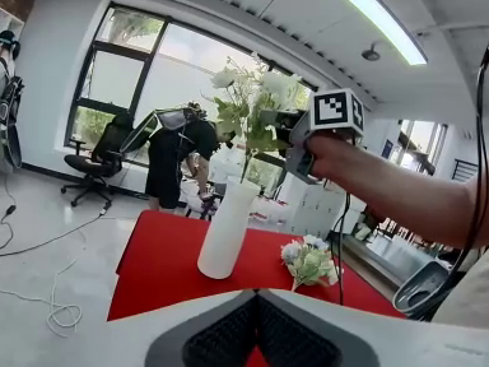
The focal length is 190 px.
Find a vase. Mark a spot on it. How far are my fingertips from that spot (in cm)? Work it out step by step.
Where the fingertips would meet: pixel (271, 284), depth ~ 11.0 cm
Vase: pixel (229, 230), depth ~ 41.5 cm
Ahead = object depth - fingertip depth = 41.5 - 11.0 = 30.5 cm
Right of the fingertips ~ -7.0 cm
Down from the fingertips ~ 2.1 cm
Straight-line distance = sqrt(ahead**2 + right**2 + down**2) = sqrt(30.5**2 + (-7.0)**2 + 2.1**2) = 31.4 cm
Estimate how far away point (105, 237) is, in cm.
149.0
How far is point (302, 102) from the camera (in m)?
3.213
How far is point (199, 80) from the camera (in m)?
2.577
